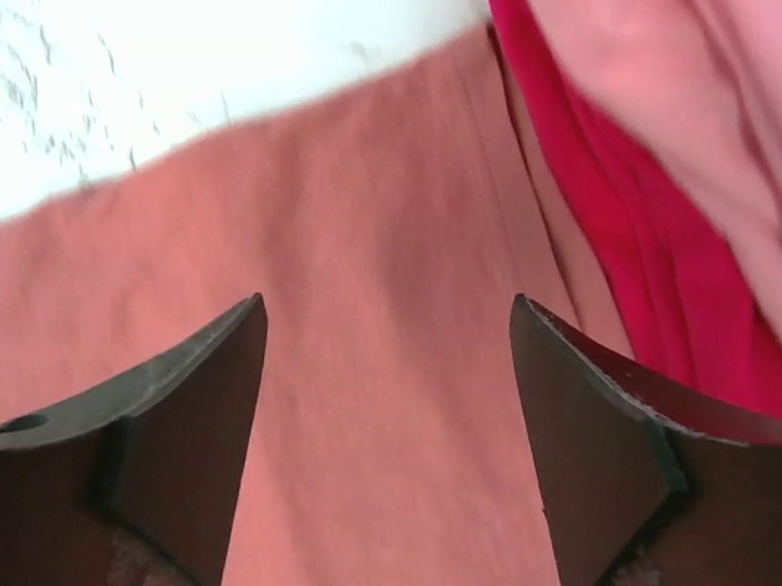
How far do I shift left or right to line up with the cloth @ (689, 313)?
Right: 0.082 m
